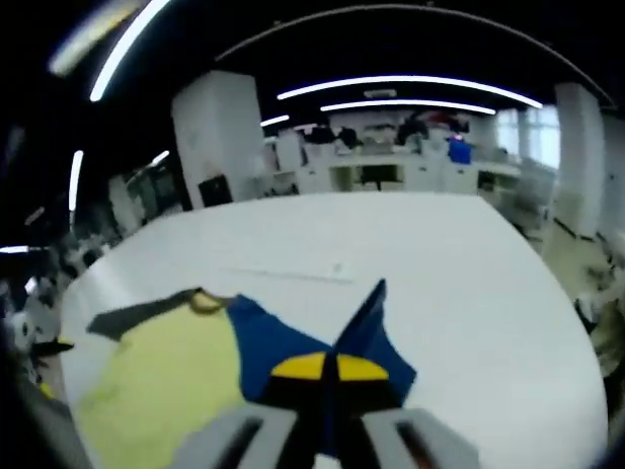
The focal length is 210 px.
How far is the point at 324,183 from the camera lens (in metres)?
2.278

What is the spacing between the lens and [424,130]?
484.1 centimetres

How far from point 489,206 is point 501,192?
1.506 meters

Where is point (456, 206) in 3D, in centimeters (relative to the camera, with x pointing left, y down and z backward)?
(-50.3, -11.3, -62.4)

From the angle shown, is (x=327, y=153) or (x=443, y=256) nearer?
(x=443, y=256)

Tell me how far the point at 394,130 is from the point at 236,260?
6.126 m

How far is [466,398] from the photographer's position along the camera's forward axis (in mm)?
126

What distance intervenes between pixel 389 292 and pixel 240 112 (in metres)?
3.257

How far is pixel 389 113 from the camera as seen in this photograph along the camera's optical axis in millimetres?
5101

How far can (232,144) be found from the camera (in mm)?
2603

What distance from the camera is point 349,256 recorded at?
0.439 m

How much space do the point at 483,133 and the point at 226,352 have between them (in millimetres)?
6897

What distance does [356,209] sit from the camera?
0.722 meters

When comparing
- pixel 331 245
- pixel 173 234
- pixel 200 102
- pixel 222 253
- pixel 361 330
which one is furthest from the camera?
pixel 200 102

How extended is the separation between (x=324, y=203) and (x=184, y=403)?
0.793 meters

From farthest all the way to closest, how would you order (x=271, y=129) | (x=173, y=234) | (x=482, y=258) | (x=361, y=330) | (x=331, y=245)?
(x=271, y=129), (x=173, y=234), (x=331, y=245), (x=482, y=258), (x=361, y=330)

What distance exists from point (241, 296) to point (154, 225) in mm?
1553

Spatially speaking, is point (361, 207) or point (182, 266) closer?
point (182, 266)

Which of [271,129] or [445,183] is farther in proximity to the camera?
[271,129]

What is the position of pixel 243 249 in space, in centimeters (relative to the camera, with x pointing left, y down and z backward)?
(19.2, 4.0, -56.9)

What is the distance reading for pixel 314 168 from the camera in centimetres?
225.4

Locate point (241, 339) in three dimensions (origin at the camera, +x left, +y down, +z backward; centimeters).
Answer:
(10.6, 15.1, -27.1)

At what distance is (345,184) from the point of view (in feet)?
8.938
